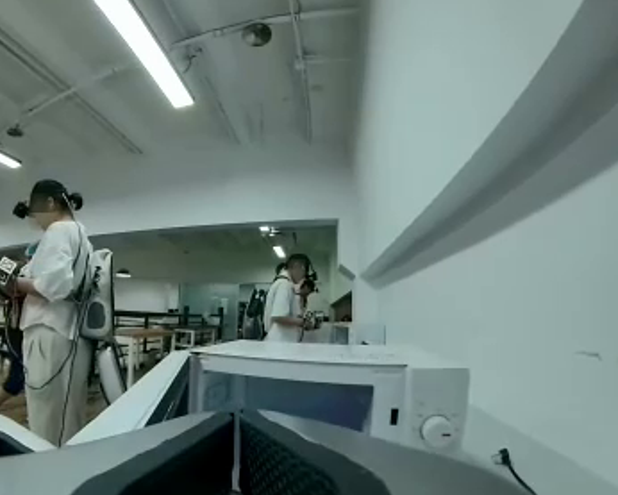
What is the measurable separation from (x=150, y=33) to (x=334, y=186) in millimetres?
2244

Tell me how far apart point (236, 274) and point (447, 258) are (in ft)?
12.70

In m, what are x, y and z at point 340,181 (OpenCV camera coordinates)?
(0.357, -0.733, 3.064)

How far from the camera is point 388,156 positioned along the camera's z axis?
155.7 cm

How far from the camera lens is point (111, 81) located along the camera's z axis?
2.09 metres

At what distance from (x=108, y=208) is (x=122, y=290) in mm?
2250

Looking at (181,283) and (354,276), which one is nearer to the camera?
(354,276)

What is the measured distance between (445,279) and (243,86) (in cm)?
240.8

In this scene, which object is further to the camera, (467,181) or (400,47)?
(400,47)

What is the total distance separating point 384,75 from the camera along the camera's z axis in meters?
1.42

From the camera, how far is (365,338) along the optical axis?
7.008 feet

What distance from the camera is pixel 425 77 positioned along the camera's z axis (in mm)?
926

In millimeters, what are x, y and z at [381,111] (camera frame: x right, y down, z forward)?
(456, -812, 1602)

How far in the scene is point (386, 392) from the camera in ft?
1.14

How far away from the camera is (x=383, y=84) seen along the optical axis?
148.6 centimetres

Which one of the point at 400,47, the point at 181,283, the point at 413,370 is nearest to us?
the point at 413,370

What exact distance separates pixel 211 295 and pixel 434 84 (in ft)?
14.94

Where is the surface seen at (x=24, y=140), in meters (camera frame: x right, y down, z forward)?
(-4.072, -1.805, 2.532)

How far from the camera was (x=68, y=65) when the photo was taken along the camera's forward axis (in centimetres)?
176.6

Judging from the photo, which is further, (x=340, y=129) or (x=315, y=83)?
(x=340, y=129)

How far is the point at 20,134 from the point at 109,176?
1.52 meters

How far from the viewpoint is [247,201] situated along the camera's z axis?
10.049 ft

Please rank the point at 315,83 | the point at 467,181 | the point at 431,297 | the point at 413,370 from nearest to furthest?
the point at 413,370, the point at 467,181, the point at 431,297, the point at 315,83
